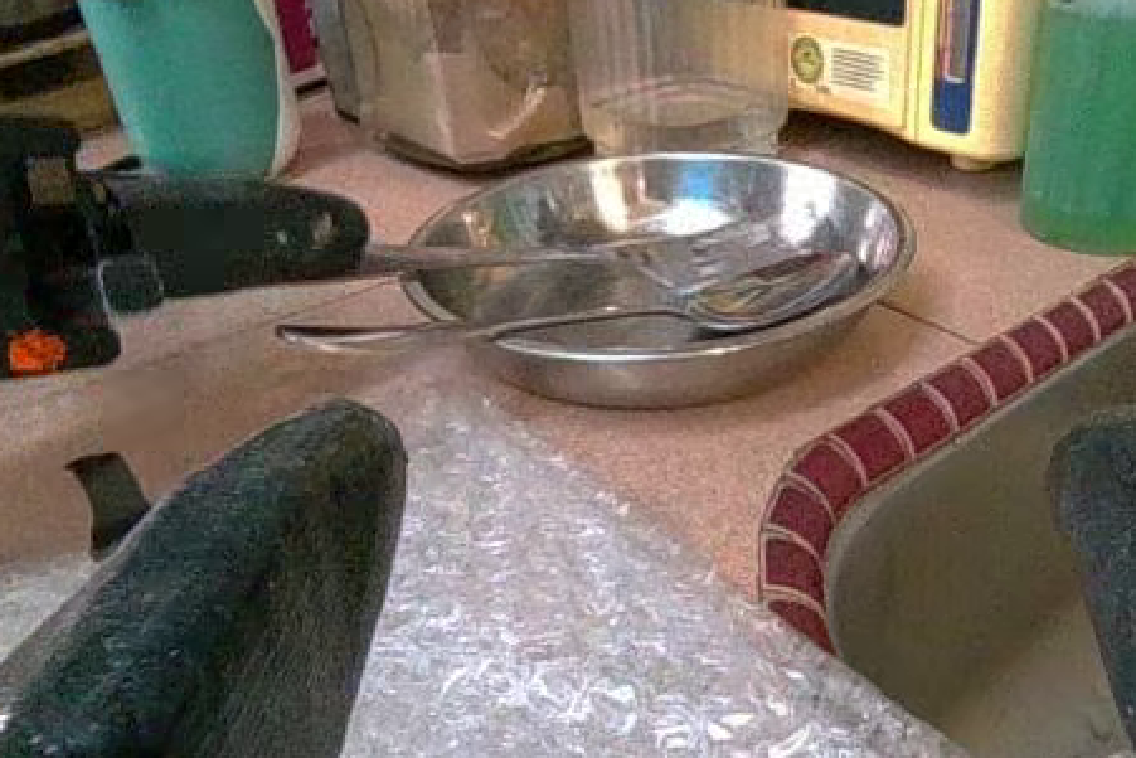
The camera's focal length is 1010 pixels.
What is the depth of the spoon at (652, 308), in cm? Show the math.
Real size ≈ 16.2 cm
Endpoints: (364, 349), (853, 281)
Size in pixels = sqrt((853 - 364)^2 + (349 - 281)^2) = 494 px
Depth = focal length * real size / size in pixels = 1010 * 16.2 / 494 = 33.1 cm
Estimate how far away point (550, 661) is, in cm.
18.8
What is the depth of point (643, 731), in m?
0.171
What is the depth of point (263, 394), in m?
0.324
